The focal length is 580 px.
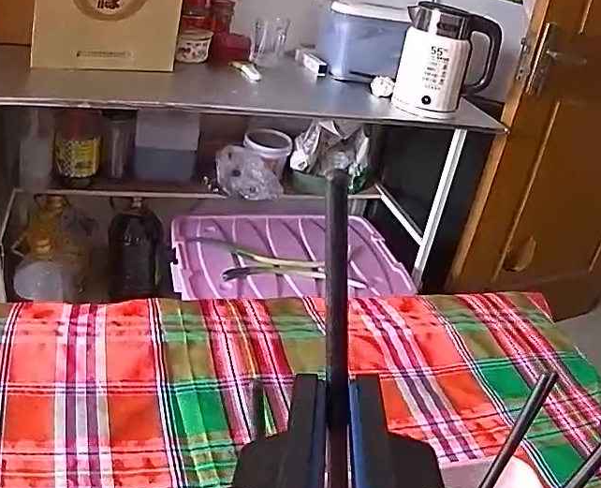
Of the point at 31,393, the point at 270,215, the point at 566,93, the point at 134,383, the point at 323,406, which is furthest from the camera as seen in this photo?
the point at 270,215

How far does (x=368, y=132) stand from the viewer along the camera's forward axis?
5.026 feet

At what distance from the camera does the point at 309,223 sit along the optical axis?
4.966 feet

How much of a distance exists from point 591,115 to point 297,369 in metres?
1.26

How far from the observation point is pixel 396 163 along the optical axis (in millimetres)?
1572

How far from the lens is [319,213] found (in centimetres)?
156.5

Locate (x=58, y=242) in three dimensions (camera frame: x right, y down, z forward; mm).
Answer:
(-615, -4, 1373)

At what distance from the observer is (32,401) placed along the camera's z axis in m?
0.41

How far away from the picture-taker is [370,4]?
4.602 ft

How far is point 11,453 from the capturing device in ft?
1.19

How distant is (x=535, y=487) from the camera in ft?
0.84

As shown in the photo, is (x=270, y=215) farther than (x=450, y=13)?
Yes

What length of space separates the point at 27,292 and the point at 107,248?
0.28 meters

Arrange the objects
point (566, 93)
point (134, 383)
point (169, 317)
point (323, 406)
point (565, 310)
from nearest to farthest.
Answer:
point (323, 406), point (134, 383), point (169, 317), point (566, 93), point (565, 310)

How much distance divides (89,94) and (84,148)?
347 millimetres

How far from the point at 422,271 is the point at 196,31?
80.5 centimetres

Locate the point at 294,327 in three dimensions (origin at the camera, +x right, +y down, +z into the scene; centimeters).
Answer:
(-0.6, 8.0, 54.7)

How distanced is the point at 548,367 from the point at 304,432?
0.54 meters

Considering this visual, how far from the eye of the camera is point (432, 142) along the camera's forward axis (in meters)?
1.39

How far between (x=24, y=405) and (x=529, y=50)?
4.063 feet

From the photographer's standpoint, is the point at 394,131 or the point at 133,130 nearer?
the point at 133,130

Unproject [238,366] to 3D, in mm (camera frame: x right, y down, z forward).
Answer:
(-54, 105, 487)

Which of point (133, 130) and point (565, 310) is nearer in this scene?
point (133, 130)
